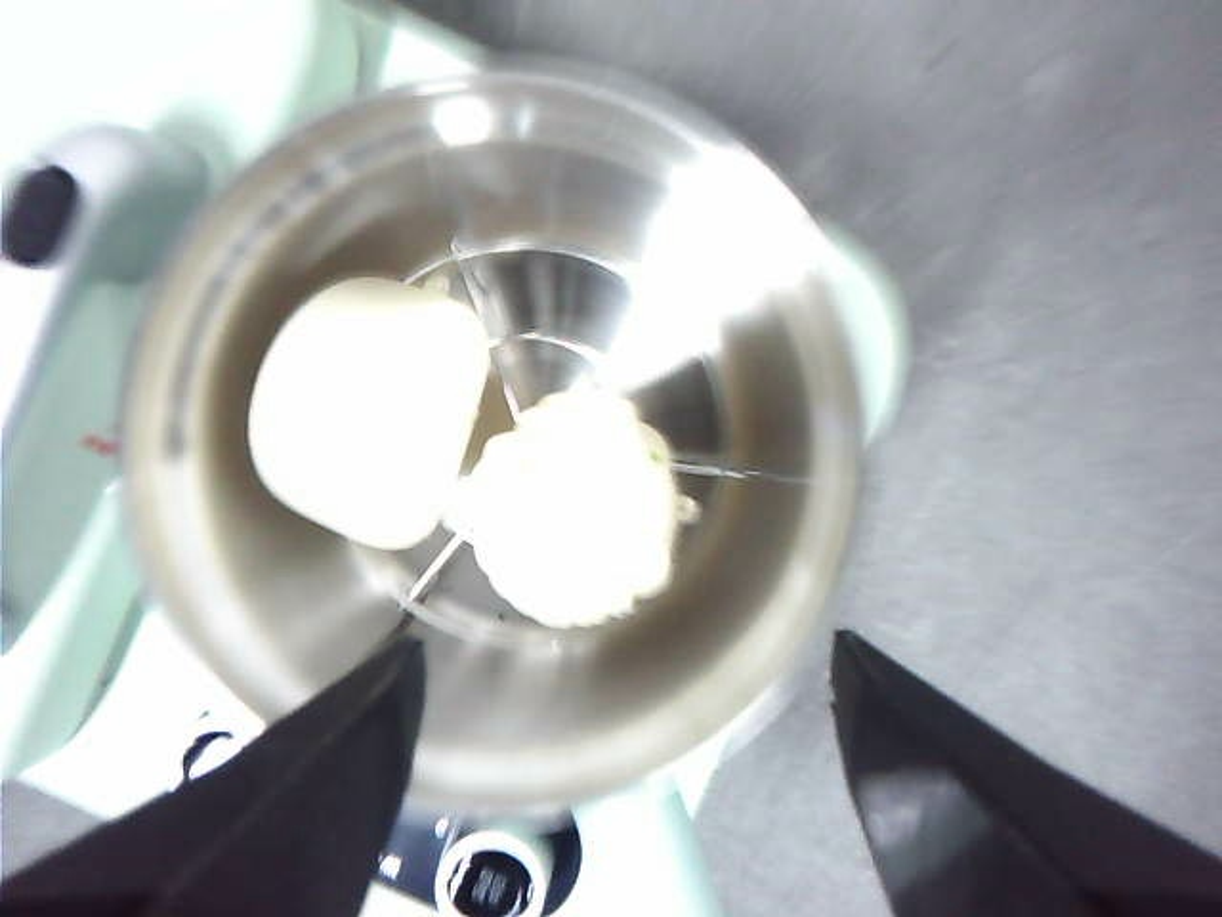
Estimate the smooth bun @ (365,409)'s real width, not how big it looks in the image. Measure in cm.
4.7 centimetres.

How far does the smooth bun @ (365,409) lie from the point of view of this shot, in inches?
7.4 inches.

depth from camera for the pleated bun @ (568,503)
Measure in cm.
20.2 centimetres.

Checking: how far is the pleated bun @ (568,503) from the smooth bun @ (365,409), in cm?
5.0 centimetres.

